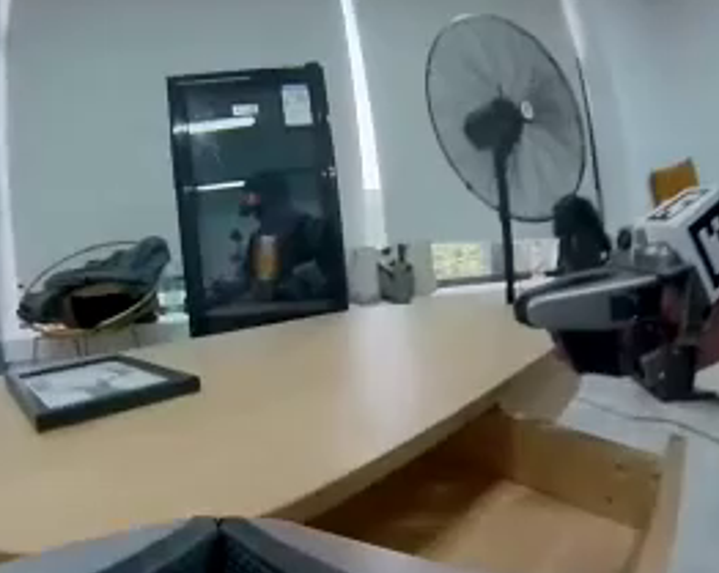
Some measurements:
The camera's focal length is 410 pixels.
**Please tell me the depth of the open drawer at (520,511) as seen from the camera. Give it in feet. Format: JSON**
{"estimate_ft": 1.1}

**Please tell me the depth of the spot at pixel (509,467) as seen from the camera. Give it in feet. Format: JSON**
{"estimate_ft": 1.3}

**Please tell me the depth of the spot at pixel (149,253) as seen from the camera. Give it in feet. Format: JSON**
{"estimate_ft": 4.4}

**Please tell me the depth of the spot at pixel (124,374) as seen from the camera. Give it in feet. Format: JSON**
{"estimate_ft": 1.2}

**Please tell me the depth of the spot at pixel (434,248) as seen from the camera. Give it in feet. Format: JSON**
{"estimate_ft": 7.7}

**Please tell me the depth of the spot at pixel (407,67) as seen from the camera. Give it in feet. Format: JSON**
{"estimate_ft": 7.4}

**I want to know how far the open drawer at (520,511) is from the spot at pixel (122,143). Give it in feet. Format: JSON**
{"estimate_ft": 6.4}

